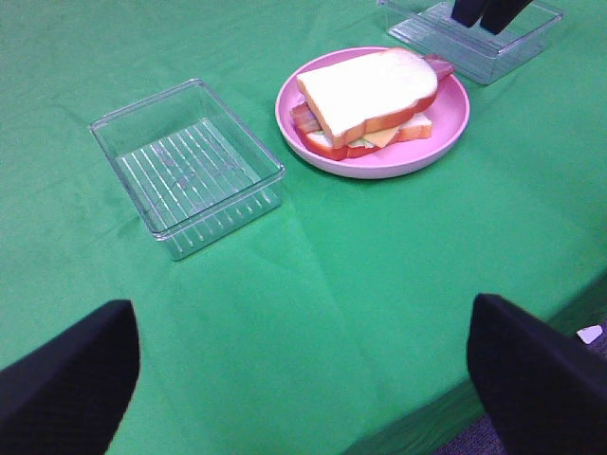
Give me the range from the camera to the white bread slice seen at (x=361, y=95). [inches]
Approx. 19.5 in
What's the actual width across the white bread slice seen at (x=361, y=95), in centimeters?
Approx. 14.1 cm
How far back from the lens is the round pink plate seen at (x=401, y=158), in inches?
Approx. 19.5 in
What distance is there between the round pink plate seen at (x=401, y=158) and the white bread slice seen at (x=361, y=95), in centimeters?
Approx. 7.9 cm
